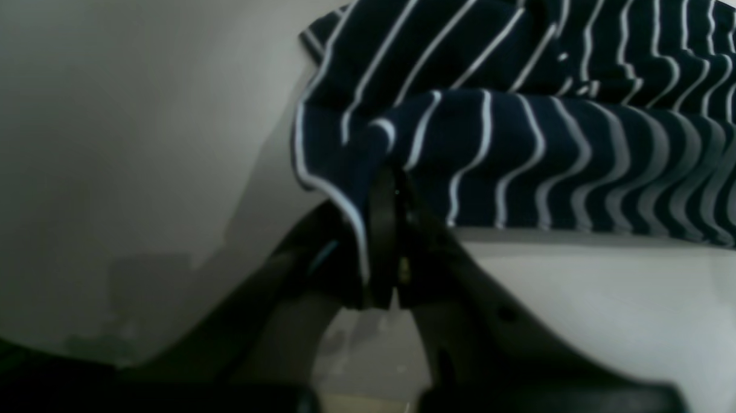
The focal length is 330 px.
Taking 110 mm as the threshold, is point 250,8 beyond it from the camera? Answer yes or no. yes
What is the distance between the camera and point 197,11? 224 mm
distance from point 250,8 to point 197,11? 36 mm
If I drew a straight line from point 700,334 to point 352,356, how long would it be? 239 mm
